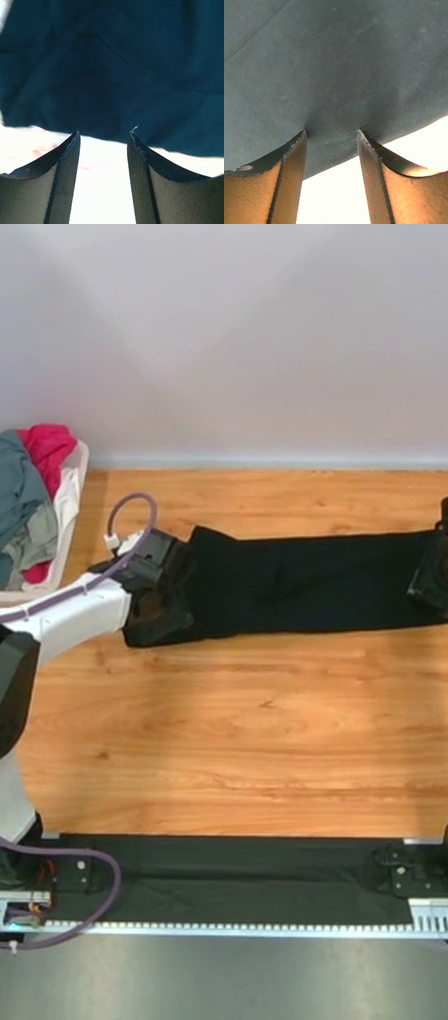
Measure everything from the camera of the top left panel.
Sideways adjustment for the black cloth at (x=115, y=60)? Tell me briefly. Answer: 1.1 centimeters to the right, more or less.
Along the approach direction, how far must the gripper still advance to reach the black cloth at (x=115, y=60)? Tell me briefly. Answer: 5.8 centimeters along the approach axis.
